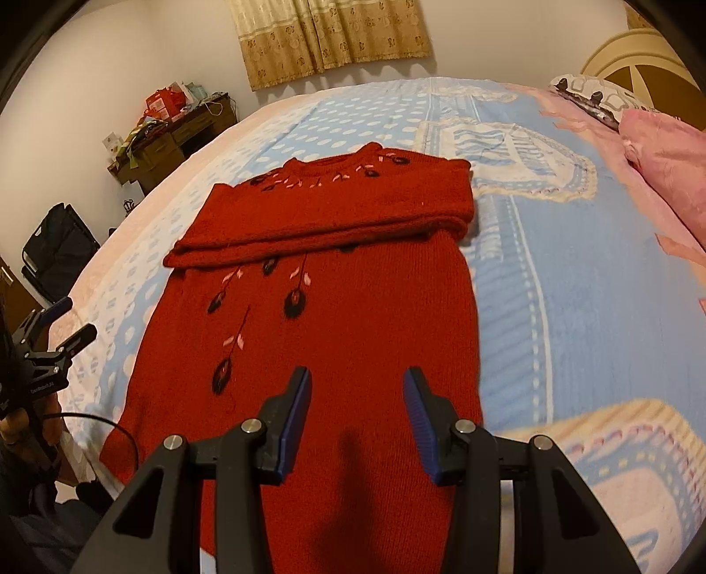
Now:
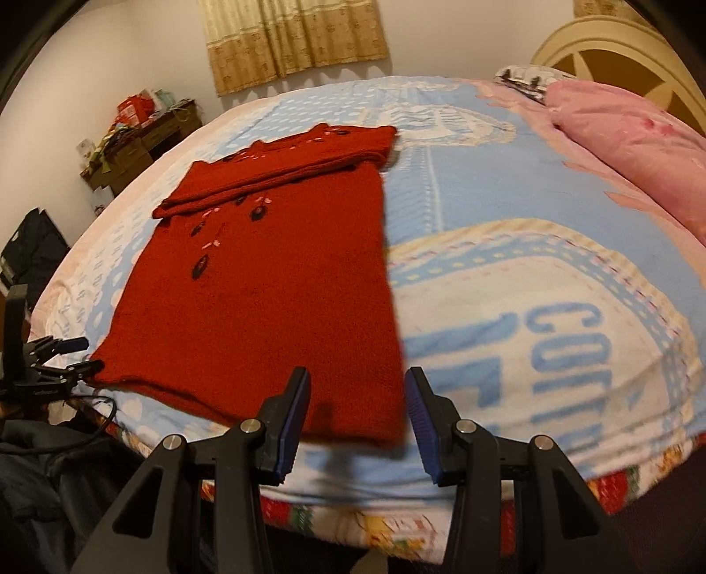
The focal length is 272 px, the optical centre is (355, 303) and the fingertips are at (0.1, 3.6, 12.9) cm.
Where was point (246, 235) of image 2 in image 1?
[279, 343]
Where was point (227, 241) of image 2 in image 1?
[254, 345]
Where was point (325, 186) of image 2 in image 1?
[388, 265]
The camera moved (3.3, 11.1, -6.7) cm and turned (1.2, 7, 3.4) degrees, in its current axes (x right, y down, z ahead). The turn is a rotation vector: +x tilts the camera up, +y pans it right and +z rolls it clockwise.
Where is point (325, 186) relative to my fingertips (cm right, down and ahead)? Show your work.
In image 1: (388, 265)
Lens distortion: too large to triangulate
Estimated depth ~ 29.0 cm
Right of the camera ~ -3.4 cm
Down from the camera ~ -13.4 cm
From the fingertips = (right, down, depth) - fingertips = (-3.4, -13.4, 29.0) - (0.1, 3.6, 12.9) = (-3.5, -17.0, 16.1) cm
Between the fingers? no
